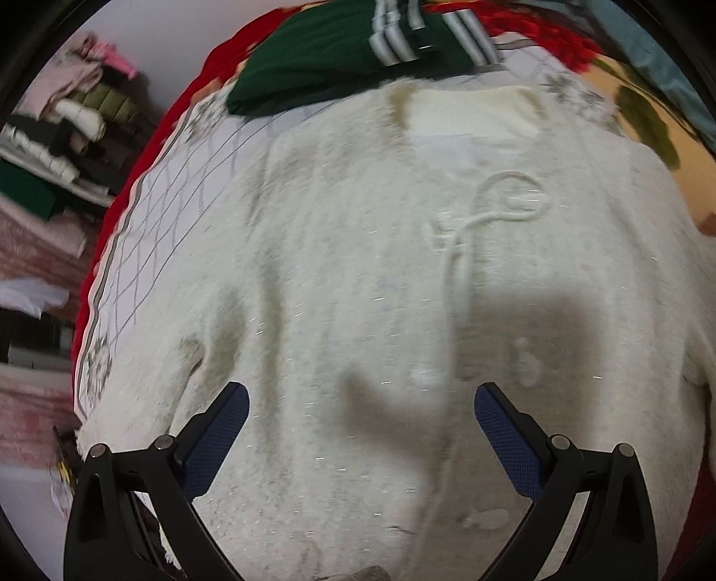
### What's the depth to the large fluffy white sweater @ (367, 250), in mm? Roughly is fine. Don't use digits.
One hundred ninety-four millimetres

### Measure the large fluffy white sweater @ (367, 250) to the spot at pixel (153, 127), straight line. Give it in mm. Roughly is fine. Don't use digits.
One thousand nine hundred three millimetres

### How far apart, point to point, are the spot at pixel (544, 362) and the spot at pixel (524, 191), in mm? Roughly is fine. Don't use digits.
One hundred twenty-five millimetres

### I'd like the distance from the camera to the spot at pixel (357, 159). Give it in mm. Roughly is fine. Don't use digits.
Two hundred twenty millimetres

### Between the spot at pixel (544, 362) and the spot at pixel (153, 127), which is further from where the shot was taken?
The spot at pixel (153, 127)

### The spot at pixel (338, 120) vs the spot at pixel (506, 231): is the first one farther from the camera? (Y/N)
Y

